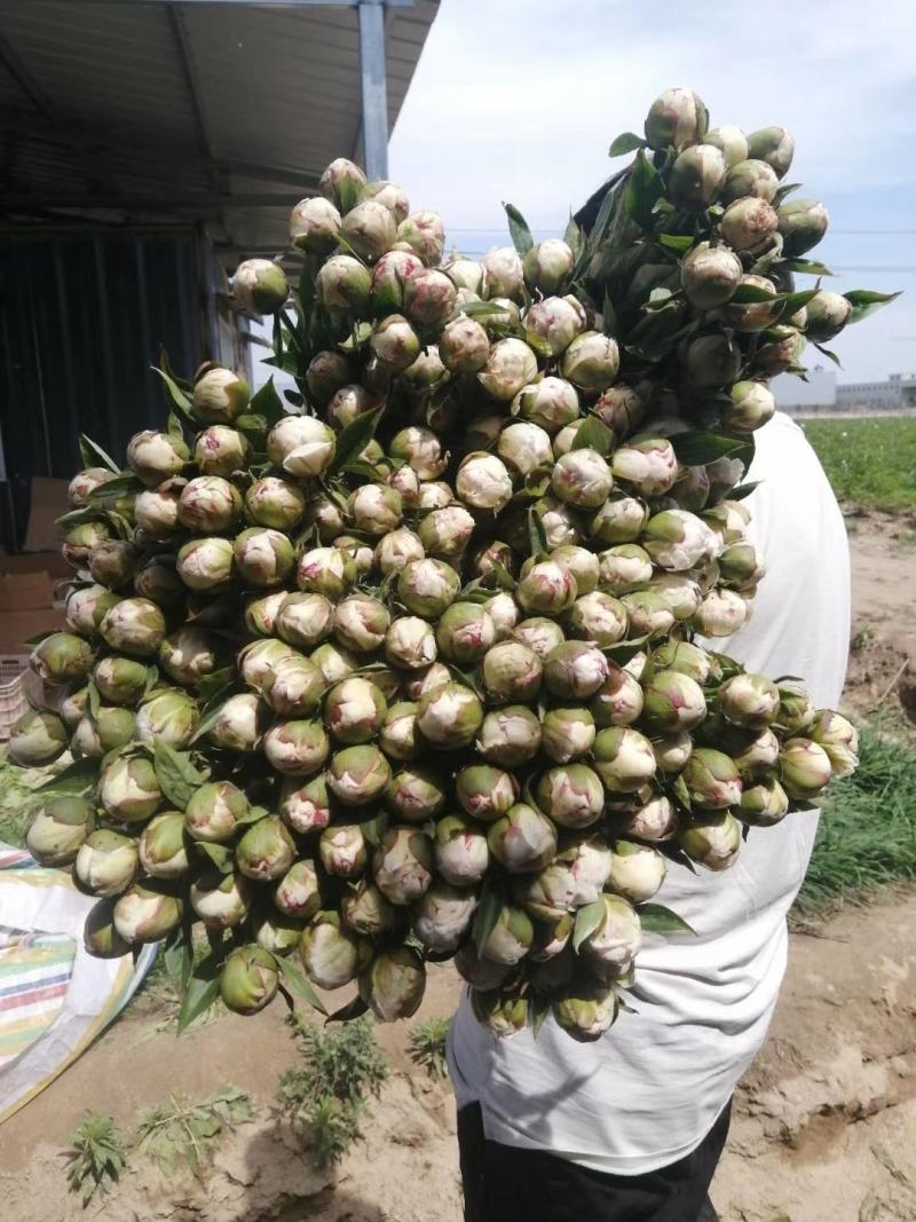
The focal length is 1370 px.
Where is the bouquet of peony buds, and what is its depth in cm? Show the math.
Location: (442, 602)
Edge pixels: (186, 1021), (757, 133)
Size in pixels = √((757 - 186)² + (1021 - 133)²) = 1056 px
Actual size ≈ 66.1 cm
Depth = focal length · actual size / size in pixels = 1370 · 66.1 / 1056 = 85.8 cm
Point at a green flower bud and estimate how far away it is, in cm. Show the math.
Location: (394, 984)
Edge pixels: (380, 1022), (407, 946)
Size in pixels = √((407 - 380)² + (1022 - 946)²) = 81 px
Actual size ≈ 5.1 cm
Depth = focal length · actual size / size in pixels = 1370 · 5.1 / 81 = 86.3 cm
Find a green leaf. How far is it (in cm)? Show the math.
Location: (642, 190)
Edge pixels: (641, 227), (644, 150)
Size in pixels = √((644 - 641)² + (227 - 150)²) = 77 px
Actual size ≈ 5.1 cm
Depth = focal length · actual size / size in pixels = 1370 · 5.1 / 77 = 90.7 cm
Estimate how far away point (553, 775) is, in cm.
80.4
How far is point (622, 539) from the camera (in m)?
0.867
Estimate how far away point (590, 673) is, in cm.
78.8
